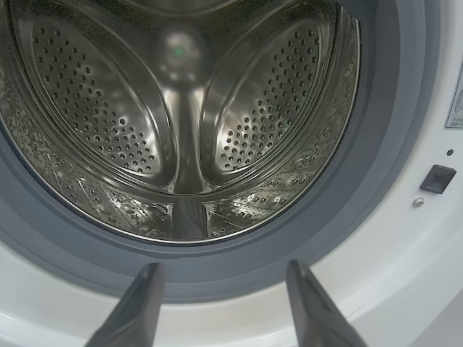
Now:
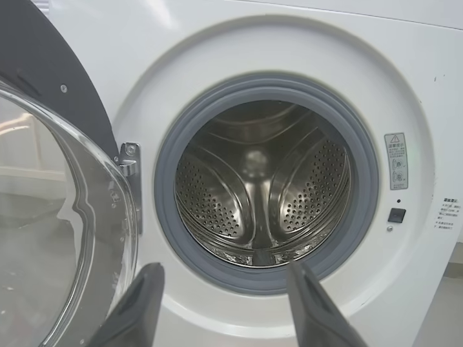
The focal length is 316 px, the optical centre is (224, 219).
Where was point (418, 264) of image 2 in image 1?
[445, 263]
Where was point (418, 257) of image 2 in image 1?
[450, 252]
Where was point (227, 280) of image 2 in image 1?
[113, 283]
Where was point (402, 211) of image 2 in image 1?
[449, 173]
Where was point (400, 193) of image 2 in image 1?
[458, 136]
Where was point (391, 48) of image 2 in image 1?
out of view
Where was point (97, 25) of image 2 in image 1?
out of view
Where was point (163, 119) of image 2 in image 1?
out of view
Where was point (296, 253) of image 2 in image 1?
[245, 234]
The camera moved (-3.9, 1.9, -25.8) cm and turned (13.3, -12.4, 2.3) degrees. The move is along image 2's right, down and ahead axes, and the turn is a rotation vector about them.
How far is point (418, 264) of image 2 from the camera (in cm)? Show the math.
In image 1: (445, 263)
Lens distortion: small
Corrected for the turn = (445, 263) rotated by (-13.3, 12.4, -2.3) degrees = (593, 348)
Disparity in x = 593 - 418 = 175 px
Pixels from centre = 593 - 224 = 369 px
Depth = (focal length * move right - pixels from centre * move ahead) / disparity = (316 * (-3.9) - 369 * (-25.8)) / 175 = (-1232.4 - (-9520.2)) / 175 = 8287.8 / 175 = 47.4 cm
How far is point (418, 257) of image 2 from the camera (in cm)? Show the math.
In image 1: (450, 252)
Lens distortion: small
Corrected for the turn = (450, 252) rotated by (-13.3, 12.4, -2.3) degrees = (597, 333)
Disparity in x = 597 - 418 = 179 px
Pixels from centre = 597 - 224 = 373 px
Depth = (focal length * move right - pixels from centre * move ahead) / disparity = (316 * (-3.9) - 373 * (-25.8)) / 179 = (-1232.4 - (-9623.4)) / 179 = 8391 / 179 = 46.9 cm
